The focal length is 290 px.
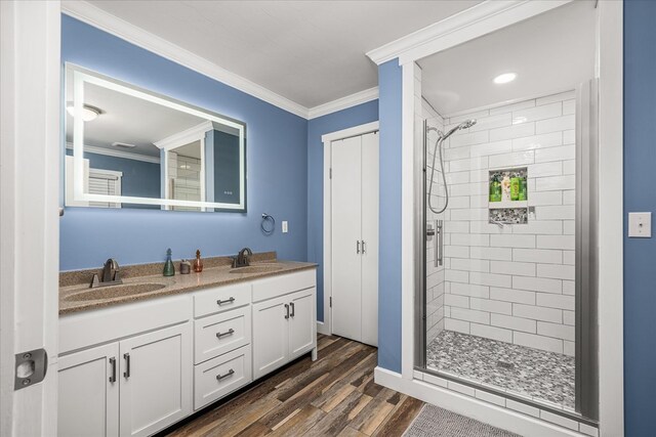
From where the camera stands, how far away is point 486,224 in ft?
9.45

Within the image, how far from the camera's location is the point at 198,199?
242 centimetres

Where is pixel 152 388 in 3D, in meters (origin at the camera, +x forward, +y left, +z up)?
(1.61, 0.98, -0.95)

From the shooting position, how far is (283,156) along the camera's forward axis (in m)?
3.20

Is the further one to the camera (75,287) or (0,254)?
(75,287)

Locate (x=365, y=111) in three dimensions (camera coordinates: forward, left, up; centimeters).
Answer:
(308, -40, 114)

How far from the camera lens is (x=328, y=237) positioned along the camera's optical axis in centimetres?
335

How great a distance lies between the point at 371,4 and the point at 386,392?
2.67 metres

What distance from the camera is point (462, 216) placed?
9.79ft

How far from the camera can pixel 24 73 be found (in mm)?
533

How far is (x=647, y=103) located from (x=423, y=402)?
214 centimetres

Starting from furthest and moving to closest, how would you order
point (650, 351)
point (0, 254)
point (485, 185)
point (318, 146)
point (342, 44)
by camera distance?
point (318, 146)
point (485, 185)
point (342, 44)
point (650, 351)
point (0, 254)

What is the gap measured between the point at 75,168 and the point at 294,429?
6.92ft

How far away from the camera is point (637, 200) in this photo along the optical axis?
1.41 meters

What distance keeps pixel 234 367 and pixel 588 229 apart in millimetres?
2339

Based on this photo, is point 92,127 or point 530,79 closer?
point 92,127

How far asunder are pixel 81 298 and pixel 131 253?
456 millimetres

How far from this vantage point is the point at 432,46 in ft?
6.81

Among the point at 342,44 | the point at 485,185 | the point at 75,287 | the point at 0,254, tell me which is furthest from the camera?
the point at 485,185

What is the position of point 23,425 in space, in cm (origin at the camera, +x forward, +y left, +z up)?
(53, 56, -38)

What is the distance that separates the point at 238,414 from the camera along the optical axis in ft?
6.19

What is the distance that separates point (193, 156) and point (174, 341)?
1.45 m

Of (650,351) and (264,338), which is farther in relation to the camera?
(264,338)
